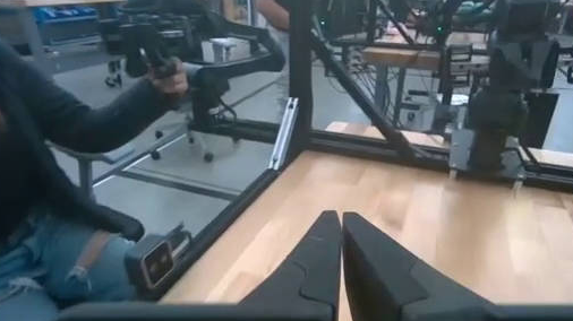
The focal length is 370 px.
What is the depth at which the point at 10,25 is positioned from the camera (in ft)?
10.713

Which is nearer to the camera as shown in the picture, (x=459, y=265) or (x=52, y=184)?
(x=459, y=265)

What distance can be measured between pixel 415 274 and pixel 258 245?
0.437 m

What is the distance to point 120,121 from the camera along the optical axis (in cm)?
67.0

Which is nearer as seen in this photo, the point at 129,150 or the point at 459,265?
the point at 459,265

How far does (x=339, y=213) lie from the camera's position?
0.555m

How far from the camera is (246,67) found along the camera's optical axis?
88.1cm

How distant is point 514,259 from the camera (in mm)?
451

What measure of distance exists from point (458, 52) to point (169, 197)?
6.117ft

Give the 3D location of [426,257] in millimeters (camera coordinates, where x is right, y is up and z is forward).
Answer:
(180, -124, 462)

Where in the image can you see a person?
(15, 174)

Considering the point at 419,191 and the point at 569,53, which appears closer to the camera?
the point at 569,53

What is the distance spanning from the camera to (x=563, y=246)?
1.545 feet

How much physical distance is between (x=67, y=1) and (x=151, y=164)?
1534 millimetres

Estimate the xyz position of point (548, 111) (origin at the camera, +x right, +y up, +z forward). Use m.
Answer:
(1.574, 0.297, 2.130)

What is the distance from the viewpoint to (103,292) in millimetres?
551

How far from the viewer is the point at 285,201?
58.9 cm

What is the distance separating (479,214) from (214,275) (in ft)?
1.302
